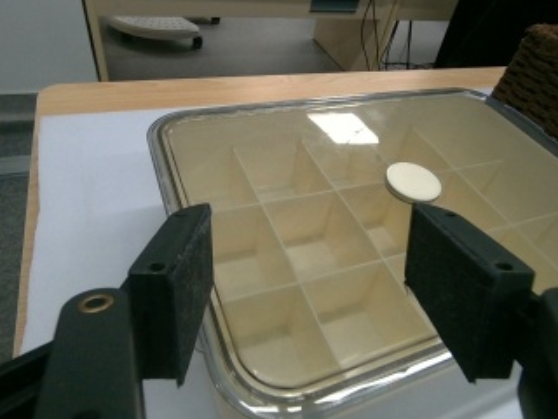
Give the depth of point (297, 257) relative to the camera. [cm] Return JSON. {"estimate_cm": 28.3}
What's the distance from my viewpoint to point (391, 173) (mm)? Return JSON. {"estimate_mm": 243}
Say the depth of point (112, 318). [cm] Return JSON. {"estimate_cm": 6.2}
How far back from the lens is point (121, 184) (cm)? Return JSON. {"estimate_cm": 31.3}
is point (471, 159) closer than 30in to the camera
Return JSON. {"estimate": true}
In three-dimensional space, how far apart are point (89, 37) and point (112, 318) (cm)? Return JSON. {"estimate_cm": 142.2}
